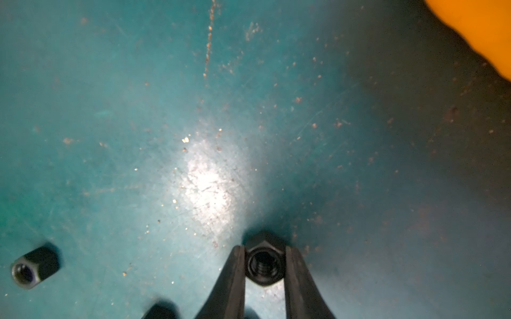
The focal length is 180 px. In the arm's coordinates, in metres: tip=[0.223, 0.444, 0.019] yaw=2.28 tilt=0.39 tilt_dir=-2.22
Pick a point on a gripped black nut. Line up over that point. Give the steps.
Gripped black nut: at (264, 269)
Going straight down, the gripper lands at: (261, 258)
Error right in the image ≈ 0.002 m
Error up in the image ≈ -0.001 m
Image right, in the arm's axes = (cos(yaw), sin(yaw)) = (cos(2.28), sin(2.28)) = (-0.651, 0.759)
Image up, in the arm's axes = (-sin(yaw), cos(yaw)) = (-0.759, -0.651)
Move = error right * image right + error up * image up = 0.002 * (-0.651, 0.759) + (-0.001) * (-0.759, -0.651) = (-0.001, 0.002) m
Target = tip + move = (0.223, 0.444) + (-0.001, 0.002) = (0.222, 0.446) m
Length of the move = sqrt((-0.001)^2 + 0.002^2) = 0.002 m
Lined up before moving (within 0.02 m)? 0.002 < 0.02, so yes
